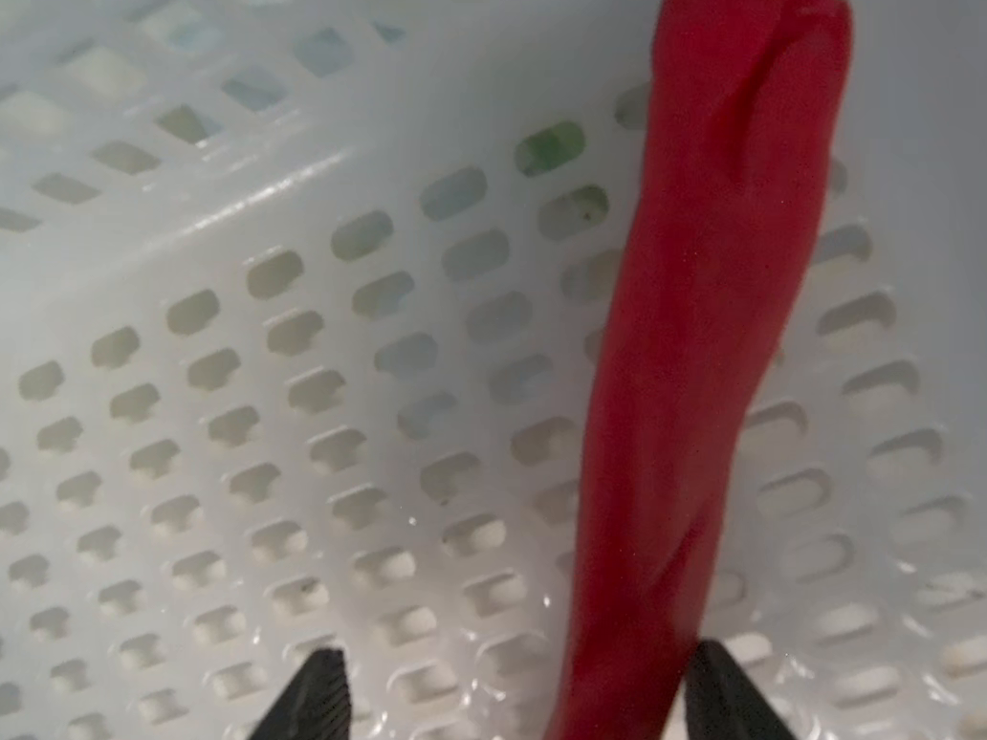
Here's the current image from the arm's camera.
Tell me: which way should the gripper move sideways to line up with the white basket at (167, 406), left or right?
Left
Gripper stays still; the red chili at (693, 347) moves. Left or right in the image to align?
Left
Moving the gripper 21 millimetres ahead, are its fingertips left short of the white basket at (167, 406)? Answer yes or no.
Yes
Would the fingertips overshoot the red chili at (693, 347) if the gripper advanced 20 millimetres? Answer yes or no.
Yes
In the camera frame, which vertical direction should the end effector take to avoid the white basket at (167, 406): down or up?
Down
